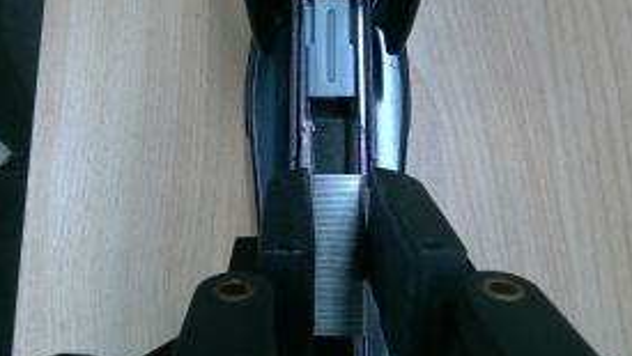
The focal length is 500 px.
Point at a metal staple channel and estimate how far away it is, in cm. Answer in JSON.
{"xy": [336, 189], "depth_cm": 10.3}
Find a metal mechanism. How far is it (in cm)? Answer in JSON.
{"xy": [350, 311], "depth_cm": 9.7}
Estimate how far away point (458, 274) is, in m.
0.072
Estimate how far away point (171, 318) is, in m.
0.158
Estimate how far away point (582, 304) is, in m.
0.156
